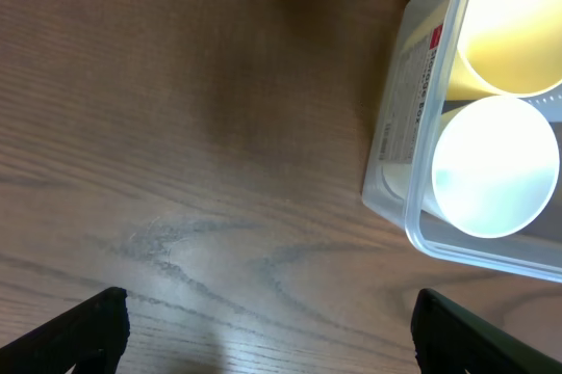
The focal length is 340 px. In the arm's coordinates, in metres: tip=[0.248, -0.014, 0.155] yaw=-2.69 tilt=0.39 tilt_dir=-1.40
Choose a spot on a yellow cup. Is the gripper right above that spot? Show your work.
Yellow cup: pixel (524, 42)
Going straight down, the gripper lands at: (240, 217)
Gap right in the image ≈ 0.165 m
Gap up in the image ≈ 0.115 m
Image right, in the arm's axes = (cos(yaw), sin(yaw)) = (cos(-2.69), sin(-2.69)) = (-0.900, -0.436)
Image up, in the arm's axes = (-sin(yaw), cos(yaw)) = (0.436, -0.900)
Move = gap right × image right + gap up × image up = 0.165 × (-0.900, -0.436) + 0.115 × (0.436, -0.900) = (-0.098, -0.175) m
New position = tip + move = (0.248, -0.014) + (-0.098, -0.175) = (0.150, -0.189) m
Length of the move = √((-0.098)² + (-0.175)²) = 0.201 m
Lined up (within 0.02 m)? 0.201 ≥ 0.02, so no
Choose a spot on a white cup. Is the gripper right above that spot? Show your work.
White cup: pixel (495, 160)
Going straight down, the gripper lands at: (240, 217)
Gap right in the image ≈ 0.141 m
Gap up in the image ≈ 0.044 m
Image right, in the arm's axes = (cos(yaw), sin(yaw)) = (cos(-2.69), sin(-2.69)) = (-0.900, -0.436)
Image up, in the arm's axes = (-sin(yaw), cos(yaw)) = (0.436, -0.900)
Move = gap right × image right + gap up × image up = 0.141 × (-0.900, -0.436) + 0.044 × (0.436, -0.900) = (-0.108, -0.101) m
New position = tip + move = (0.248, -0.014) + (-0.108, -0.101) = (0.140, -0.115) m
Length of the move = √((-0.108)² + (-0.101)²) = 0.148 m
Lined up (within 0.02 m)? 0.148 ≥ 0.02, so no
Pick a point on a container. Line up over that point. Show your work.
Container: pixel (548, 250)
Going straight down, the gripper lands at: (240, 217)
Gap right in the image ≈ 0.270 m
Gap up in the image ≈ -0.033 m
Image right, in the arm's axes = (cos(yaw), sin(yaw)) = (cos(-2.69), sin(-2.69)) = (-0.900, -0.436)
Image up, in the arm's axes = (-sin(yaw), cos(yaw)) = (0.436, -0.900)
Move = gap right × image right + gap up × image up = 0.270 × (-0.900, -0.436) + (-0.033) × (0.436, -0.900) = (-0.257, -0.088) m
New position = tip + move = (0.248, -0.014) + (-0.257, -0.088) = (-0.009, -0.102) m
Length of the move = √((-0.257)² + (-0.088)²) = 0.272 m
Lined up already (within 0.02 m)? 0.272 ≥ 0.02, so no
